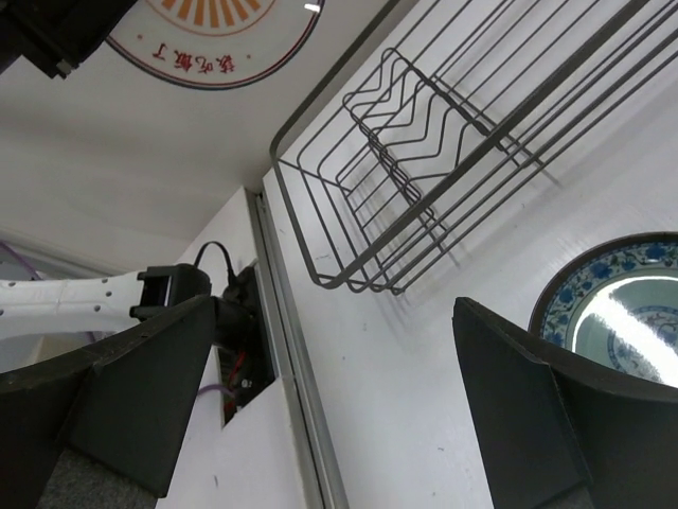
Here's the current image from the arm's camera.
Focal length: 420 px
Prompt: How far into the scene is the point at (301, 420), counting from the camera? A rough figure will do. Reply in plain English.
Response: 0.45 m, roughly.

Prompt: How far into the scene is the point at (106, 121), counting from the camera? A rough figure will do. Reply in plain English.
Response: 0.62 m, roughly.

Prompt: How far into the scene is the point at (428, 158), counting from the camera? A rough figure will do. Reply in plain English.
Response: 0.46 m, roughly.

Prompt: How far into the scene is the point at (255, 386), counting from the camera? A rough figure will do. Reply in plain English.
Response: 0.51 m, roughly.

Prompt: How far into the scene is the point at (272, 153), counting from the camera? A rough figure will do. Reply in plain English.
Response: 0.49 m, roughly.

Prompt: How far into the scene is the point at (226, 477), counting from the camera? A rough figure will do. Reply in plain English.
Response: 0.49 m, roughly.

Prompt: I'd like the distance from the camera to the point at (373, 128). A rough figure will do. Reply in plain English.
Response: Looks like 0.55 m.

